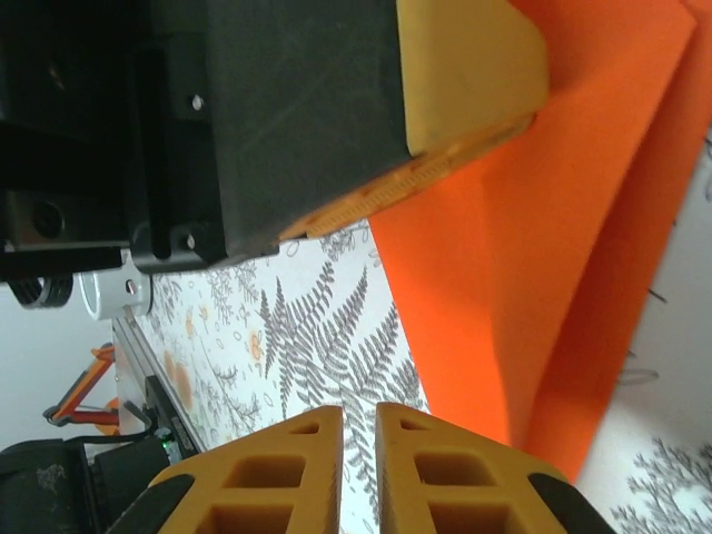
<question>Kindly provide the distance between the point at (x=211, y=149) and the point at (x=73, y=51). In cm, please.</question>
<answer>Roughly 2.6 cm in a straight line.</answer>
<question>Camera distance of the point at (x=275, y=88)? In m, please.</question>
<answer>Around 0.072 m.</answer>
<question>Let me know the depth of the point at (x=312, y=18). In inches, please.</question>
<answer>Close to 2.7 in.</answer>
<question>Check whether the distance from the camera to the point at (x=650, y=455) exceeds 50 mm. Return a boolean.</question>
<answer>true</answer>
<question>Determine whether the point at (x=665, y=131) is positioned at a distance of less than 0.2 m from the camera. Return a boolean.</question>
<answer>true</answer>
